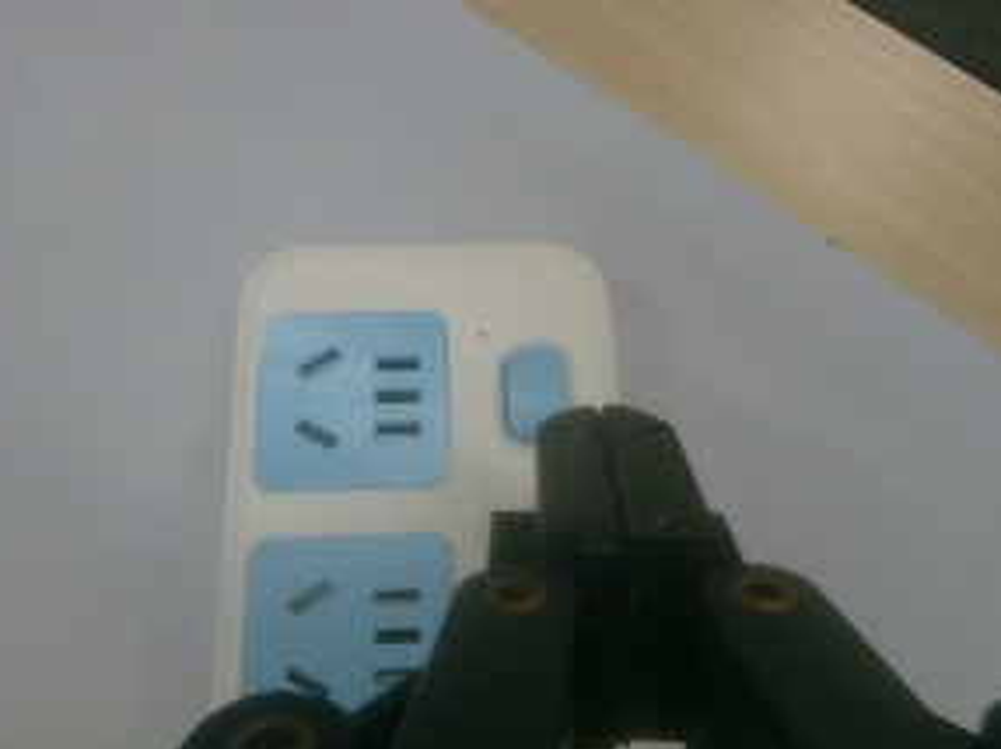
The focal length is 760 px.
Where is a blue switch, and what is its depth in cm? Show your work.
Pixel: (537, 386)
Opposite edges: (506, 395), (569, 390)
Apparent size = √((569 - 506)² + (395 - 390)²) = 63 px
True size ≈ 1.2 cm
Depth = focal length · true size / apparent size = 760 · 1.2 / 63 = 14.5 cm
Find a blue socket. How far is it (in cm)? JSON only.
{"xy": [351, 400], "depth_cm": 13.9}
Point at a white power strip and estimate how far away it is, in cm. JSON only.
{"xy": [316, 509], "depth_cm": 13.3}
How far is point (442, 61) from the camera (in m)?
0.202
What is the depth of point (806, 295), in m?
0.188
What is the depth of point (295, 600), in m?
0.128
